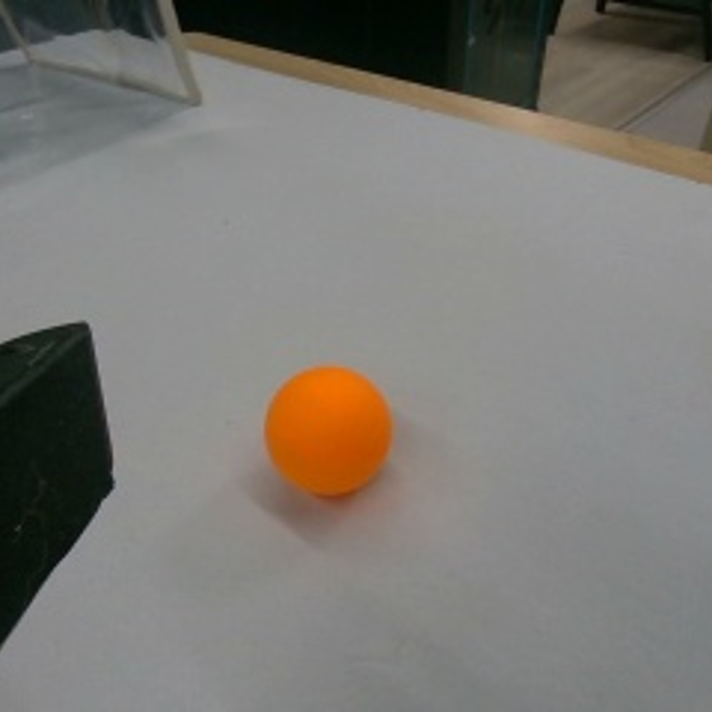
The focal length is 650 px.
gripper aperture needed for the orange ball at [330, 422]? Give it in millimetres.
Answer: 38
